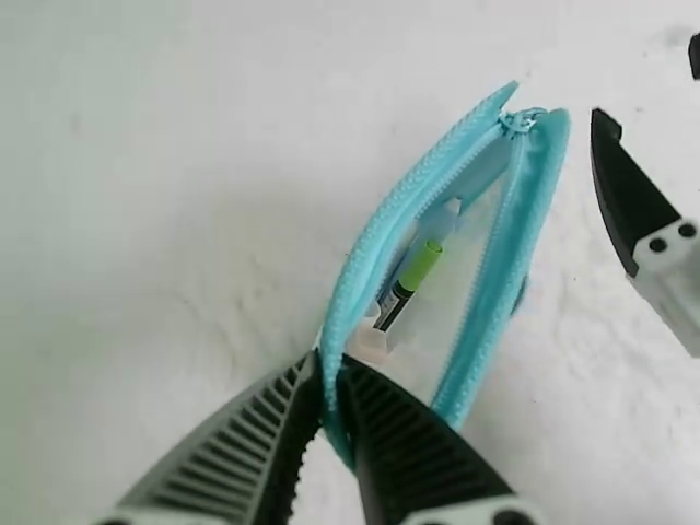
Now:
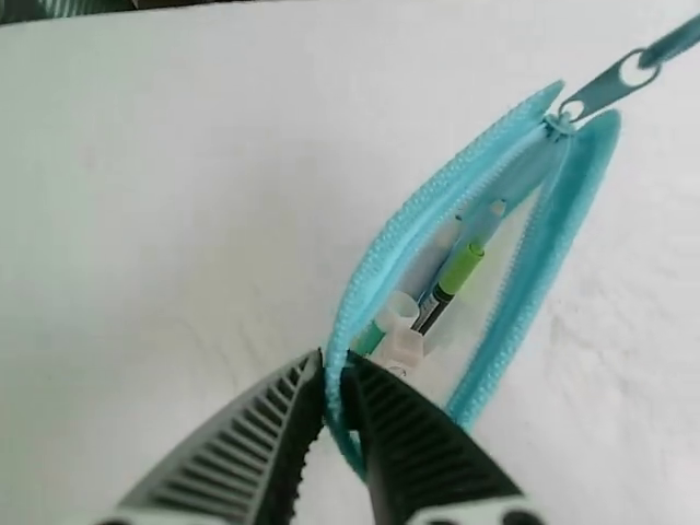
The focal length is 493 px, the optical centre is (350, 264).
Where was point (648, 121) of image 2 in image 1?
[666, 73]
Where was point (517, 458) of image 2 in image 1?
[520, 428]
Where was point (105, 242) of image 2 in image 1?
[88, 204]
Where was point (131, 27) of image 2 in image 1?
out of view
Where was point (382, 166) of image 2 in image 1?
[381, 122]
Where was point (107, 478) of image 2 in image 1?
[99, 449]
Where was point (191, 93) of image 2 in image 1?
[175, 41]
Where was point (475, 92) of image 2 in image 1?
[482, 39]
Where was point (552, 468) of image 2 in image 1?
[555, 438]
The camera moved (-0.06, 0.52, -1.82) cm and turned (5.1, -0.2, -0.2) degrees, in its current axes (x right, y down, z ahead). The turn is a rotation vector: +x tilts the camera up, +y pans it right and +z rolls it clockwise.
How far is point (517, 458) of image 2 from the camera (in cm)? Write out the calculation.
Match in image 1: (520, 428)
Lens distortion: small
Without the rotation = (520, 428) rotated by (-5.1, 0.2, 0.2) degrees = (527, 479)
Disparity in y = 479 - 458 = 21 px
Pixels from centre = 479 - 264 = 215 px
Depth = (focal length × move down - pixels from centre × move ahead) / disparity = (493 × 0.52 - 215 × (-1.82)) / 21 = (256.36 - (-391.3)) / 21 = 647.66 / 21 = 30.8 cm
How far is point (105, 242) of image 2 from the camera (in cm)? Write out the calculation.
Match in image 1: (88, 204)
Lens distortion: small
Without the rotation = (88, 204) rotated by (-5.1, 0.2, 0.2) degrees = (92, 247)
Disparity in x = 92 - 105 = -13 px
Pixels from centre = 92 - 350 = -258 px
Depth = (focal length × move right - pixels from centre × move ahead) / disparity = (493 × (-0.06) - (-258) × (-1.82)) / (-13) = (-29.58 - 469.56) / (-13) = -499.14 / (-13) = 38.4 cm
